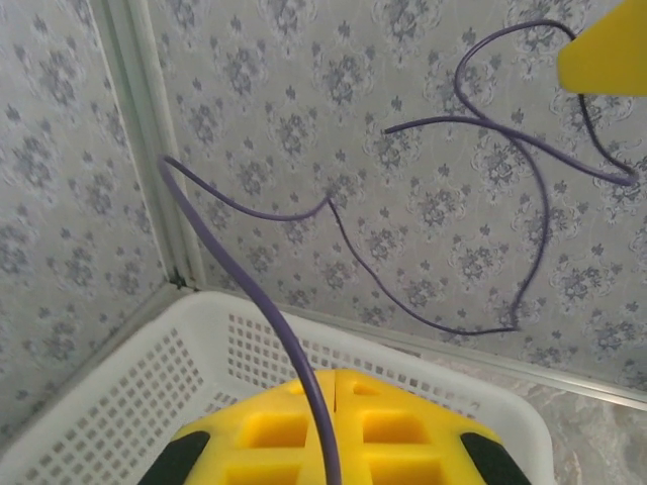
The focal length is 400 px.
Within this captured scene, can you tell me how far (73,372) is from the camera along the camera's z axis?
1.542ft

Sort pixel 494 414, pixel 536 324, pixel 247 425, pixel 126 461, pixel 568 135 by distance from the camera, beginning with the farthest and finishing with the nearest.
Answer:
pixel 536 324 > pixel 568 135 > pixel 126 461 > pixel 494 414 > pixel 247 425

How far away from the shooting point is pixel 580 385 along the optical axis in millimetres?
492

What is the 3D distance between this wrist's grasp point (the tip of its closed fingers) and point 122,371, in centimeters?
31.3

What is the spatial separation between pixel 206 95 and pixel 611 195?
1.458 ft

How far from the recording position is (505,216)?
431 millimetres

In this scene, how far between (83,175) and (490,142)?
17.15 inches

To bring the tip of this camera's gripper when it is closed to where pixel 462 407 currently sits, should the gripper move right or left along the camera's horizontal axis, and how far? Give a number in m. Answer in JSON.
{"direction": "right", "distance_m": 0.111}

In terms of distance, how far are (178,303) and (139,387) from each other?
8.3cm

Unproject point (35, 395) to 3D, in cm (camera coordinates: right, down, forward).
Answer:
(-31.9, 16.6, 42.7)

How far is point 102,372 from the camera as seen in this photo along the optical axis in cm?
32.6

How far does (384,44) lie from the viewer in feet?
1.23

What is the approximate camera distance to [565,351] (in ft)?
1.65

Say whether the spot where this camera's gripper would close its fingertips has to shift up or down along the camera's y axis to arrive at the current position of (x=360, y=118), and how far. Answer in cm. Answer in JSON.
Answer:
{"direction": "up", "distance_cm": 16.7}

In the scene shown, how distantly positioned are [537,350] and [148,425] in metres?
0.47

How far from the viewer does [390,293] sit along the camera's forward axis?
0.54 meters

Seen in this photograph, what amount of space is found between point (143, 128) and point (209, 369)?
11.70 inches

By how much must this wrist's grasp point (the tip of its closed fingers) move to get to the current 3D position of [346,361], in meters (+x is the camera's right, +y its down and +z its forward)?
(0.015, 0.073, 0.271)

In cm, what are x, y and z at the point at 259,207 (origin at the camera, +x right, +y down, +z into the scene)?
(-9.2, -4.7, 53.0)

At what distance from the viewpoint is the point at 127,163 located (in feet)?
1.62

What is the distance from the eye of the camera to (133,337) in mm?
357

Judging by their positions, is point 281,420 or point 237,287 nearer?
point 281,420

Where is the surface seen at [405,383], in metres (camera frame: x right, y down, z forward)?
(0.068, 0.122, 0.345)

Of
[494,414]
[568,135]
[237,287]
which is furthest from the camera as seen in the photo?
[237,287]

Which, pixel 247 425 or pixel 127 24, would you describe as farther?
pixel 127 24

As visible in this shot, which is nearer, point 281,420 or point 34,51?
point 281,420

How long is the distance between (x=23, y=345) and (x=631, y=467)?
0.61m
